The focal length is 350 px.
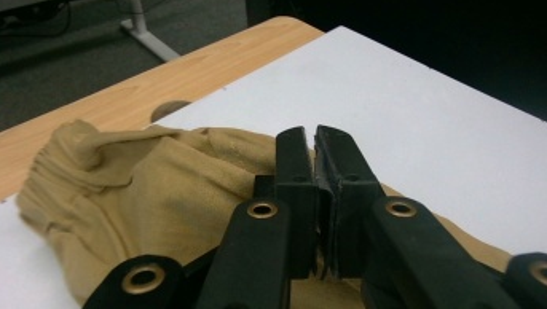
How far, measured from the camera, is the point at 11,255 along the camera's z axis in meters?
0.217

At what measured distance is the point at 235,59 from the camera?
417 mm

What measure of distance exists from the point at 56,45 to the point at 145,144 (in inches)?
66.28

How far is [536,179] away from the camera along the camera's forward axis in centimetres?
28.6

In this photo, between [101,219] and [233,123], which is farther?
[233,123]

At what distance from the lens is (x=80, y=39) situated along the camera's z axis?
161.8 cm

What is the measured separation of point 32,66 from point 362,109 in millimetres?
1576

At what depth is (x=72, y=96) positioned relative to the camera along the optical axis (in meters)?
1.339

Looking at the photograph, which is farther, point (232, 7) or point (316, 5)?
point (232, 7)

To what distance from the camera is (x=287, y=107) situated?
33.2 cm

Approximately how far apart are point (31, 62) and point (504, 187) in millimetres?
1731

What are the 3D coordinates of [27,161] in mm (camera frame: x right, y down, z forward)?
(-204, 6, 293)

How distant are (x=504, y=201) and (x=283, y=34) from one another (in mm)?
327

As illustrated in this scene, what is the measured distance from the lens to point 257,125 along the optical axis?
0.313 metres

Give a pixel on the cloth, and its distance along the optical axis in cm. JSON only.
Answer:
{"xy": [147, 191], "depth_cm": 18.7}

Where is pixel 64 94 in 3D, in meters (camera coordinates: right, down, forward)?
(-0.790, -0.225, 1.341)

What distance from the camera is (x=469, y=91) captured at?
367 mm

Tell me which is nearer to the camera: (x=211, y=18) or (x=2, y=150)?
(x=2, y=150)
